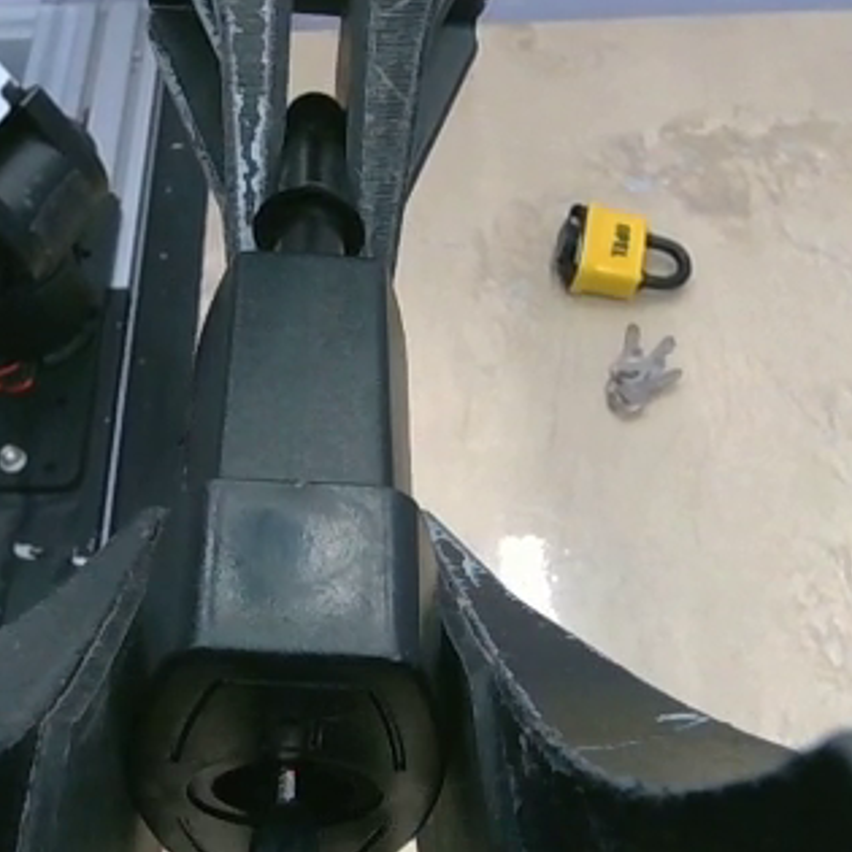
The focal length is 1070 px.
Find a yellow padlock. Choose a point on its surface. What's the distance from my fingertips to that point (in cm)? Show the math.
Where the fingertips would meet: pixel (289, 531), depth ≈ 14.9 cm
Yellow padlock: pixel (607, 244), depth ≈ 56.6 cm
Forward = object depth - fingertip depth = 56.6 - 14.9 = 41.7 cm
Right of the fingertips ≈ 16.5 cm
Down from the fingertips ≈ -10.2 cm
Total distance = √(forward² + right² + down²) = √(41.7² + 16.5² + (-10.2)²) = 46.0 cm
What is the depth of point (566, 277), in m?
0.584
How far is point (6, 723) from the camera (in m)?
0.074
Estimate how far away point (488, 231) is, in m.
0.615
